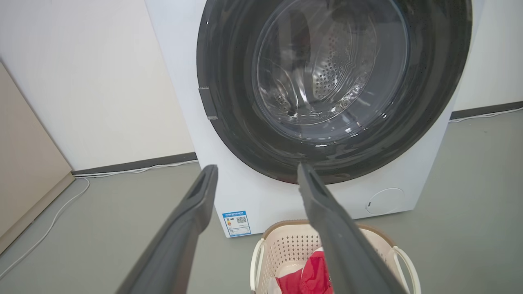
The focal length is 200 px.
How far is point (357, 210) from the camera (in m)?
0.604
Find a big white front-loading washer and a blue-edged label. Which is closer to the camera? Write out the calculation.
Big white front-loading washer: pixel (315, 80), depth ≈ 42.6 cm
Blue-edged label: pixel (235, 219), depth ≈ 58.6 cm
Comparison: 42.6 < 58.6
Closer: big white front-loading washer
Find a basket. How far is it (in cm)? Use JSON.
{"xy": [287, 244], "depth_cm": 53.7}
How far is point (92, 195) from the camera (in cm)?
97.4
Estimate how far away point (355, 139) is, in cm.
45.7
